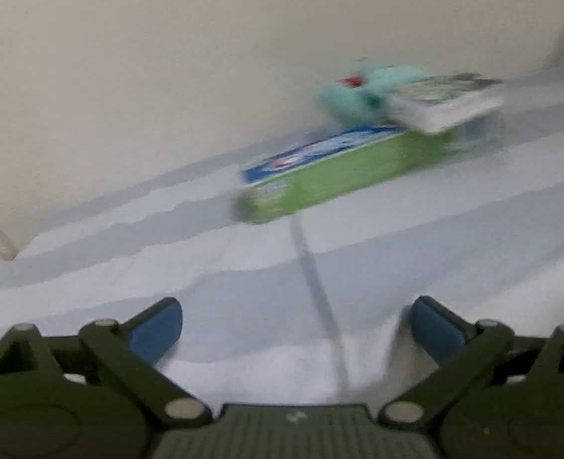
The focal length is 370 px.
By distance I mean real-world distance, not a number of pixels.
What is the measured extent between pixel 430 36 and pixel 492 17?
0.297 feet

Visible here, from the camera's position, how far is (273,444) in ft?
0.176

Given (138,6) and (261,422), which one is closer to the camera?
(261,422)

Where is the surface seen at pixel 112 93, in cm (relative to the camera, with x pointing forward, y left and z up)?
(35.5, 18.7, 14.7)

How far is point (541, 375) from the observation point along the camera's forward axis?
0.200 feet

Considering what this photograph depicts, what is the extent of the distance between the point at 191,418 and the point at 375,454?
33 mm

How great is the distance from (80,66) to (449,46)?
41.6cm

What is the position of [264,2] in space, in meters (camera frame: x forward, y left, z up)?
(0.328, 0.020, 0.232)

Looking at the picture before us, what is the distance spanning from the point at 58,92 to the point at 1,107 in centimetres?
8.8

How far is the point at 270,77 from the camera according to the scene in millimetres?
365

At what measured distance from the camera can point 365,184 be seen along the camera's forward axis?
9.19 inches

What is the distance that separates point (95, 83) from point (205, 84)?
127mm

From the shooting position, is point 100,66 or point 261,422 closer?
point 261,422

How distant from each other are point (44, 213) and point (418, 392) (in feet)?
1.563

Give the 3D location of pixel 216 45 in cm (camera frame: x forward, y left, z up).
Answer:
(34.5, 7.0, 19.0)

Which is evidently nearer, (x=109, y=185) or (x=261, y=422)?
(x=261, y=422)

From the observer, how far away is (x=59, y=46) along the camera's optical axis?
0.320m

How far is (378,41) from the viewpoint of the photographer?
350mm

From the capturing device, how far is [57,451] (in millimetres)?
45

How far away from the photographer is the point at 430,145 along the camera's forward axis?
0.748 ft

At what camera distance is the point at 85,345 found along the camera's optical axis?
0.274ft
